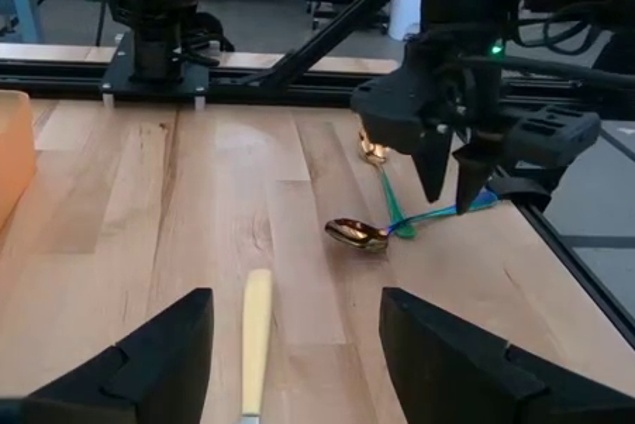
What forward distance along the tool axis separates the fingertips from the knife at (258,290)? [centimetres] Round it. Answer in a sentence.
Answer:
In the gripper's forward direction, the gap from the tips to the knife at (258,290) measures 19 cm.
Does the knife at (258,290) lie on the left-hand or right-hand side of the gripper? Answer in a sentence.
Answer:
The side of the gripper that the knife at (258,290) is on is the left.
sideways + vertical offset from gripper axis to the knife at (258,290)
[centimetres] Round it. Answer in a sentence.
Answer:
The in-plane displacement from the gripper axis to the knife at (258,290) amounts to 1 cm left and 9 cm down.
